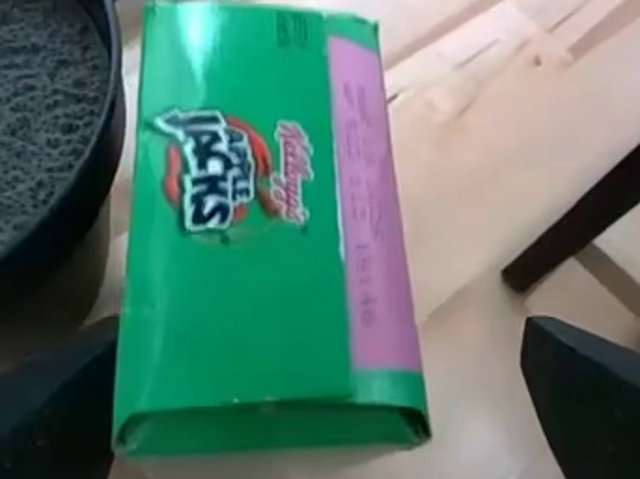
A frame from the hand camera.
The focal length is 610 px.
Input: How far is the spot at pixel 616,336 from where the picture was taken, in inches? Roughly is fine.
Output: Depth: 9 in.
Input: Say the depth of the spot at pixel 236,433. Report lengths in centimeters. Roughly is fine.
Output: 7 cm.
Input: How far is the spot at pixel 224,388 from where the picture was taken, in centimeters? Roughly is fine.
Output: The depth is 7 cm.
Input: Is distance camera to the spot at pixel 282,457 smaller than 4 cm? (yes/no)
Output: No.
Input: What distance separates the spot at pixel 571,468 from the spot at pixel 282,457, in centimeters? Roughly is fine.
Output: roughly 5 cm
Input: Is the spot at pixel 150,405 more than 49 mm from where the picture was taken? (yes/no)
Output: Yes.
